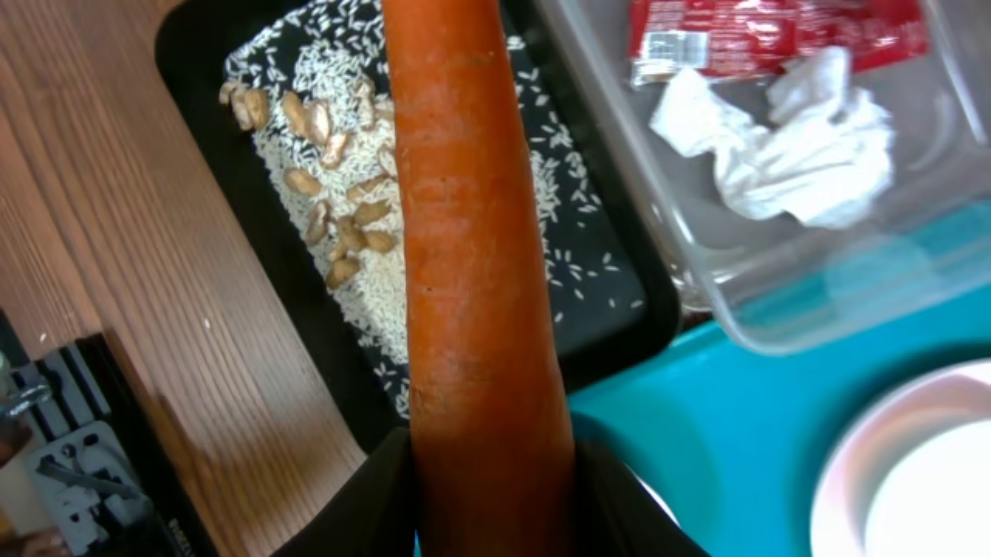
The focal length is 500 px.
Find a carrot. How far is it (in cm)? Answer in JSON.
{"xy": [493, 446], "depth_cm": 7.9}
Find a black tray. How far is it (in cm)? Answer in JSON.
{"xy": [211, 25], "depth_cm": 28.9}
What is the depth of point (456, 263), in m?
0.08
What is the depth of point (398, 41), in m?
0.09
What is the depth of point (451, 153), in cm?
8.5
